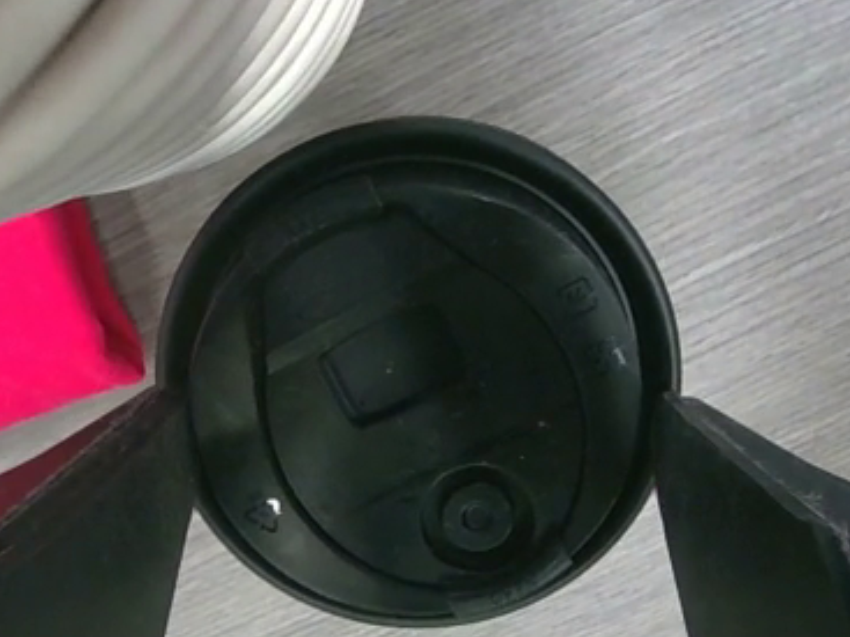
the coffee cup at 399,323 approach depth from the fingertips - 1 cm.
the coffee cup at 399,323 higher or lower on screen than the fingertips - Higher.
